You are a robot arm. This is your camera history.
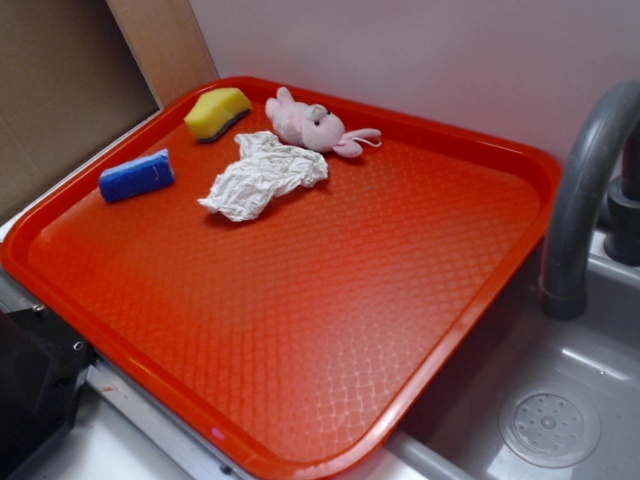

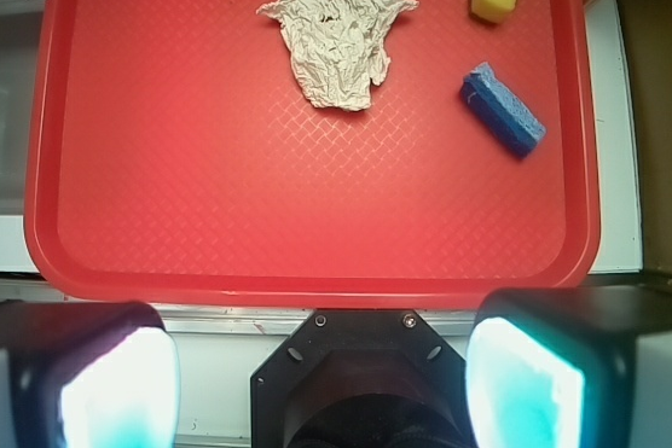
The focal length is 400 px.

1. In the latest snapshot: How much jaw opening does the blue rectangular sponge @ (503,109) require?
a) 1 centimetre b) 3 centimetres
b)
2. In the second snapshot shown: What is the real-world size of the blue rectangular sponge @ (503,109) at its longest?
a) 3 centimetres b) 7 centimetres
b)
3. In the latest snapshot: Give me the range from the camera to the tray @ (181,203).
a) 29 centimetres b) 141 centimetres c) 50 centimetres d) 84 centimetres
a)
